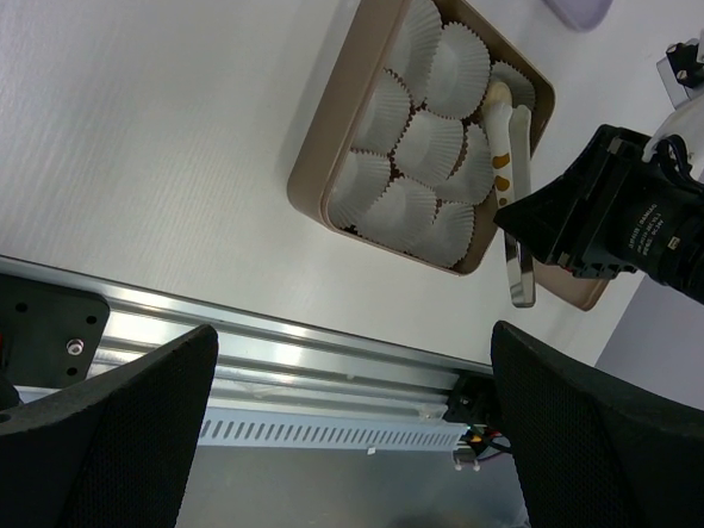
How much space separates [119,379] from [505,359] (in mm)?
98

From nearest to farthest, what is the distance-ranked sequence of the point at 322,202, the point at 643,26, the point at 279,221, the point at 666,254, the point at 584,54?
the point at 666,254 < the point at 322,202 < the point at 279,221 < the point at 584,54 < the point at 643,26

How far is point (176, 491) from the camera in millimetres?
116

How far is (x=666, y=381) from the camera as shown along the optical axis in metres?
0.746

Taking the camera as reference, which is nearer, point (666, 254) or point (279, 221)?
point (666, 254)

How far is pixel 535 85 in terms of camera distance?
1.333 feet

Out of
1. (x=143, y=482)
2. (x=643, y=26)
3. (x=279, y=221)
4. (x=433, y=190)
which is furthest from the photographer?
(x=643, y=26)

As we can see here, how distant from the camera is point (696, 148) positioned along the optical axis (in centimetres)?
27.9

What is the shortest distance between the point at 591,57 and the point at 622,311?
0.441m

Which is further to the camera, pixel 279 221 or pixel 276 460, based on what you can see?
pixel 276 460

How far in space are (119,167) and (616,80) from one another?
53.1cm

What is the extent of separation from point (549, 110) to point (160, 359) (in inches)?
15.76

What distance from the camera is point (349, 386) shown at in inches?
18.76

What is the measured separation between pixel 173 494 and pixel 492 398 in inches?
21.89

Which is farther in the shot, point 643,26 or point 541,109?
point 643,26

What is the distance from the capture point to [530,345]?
4.64 inches

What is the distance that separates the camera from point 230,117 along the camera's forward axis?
323mm

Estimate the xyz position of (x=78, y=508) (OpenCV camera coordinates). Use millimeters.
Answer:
(-46, 41, 77)

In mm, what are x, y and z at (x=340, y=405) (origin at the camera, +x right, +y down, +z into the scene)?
(-12, 147, 479)

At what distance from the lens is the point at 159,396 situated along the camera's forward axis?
0.107 meters

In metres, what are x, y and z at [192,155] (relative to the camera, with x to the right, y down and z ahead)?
(-0.109, -0.074, 0.318)

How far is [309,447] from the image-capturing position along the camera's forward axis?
1.556ft

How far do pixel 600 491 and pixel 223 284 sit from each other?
32.1 cm
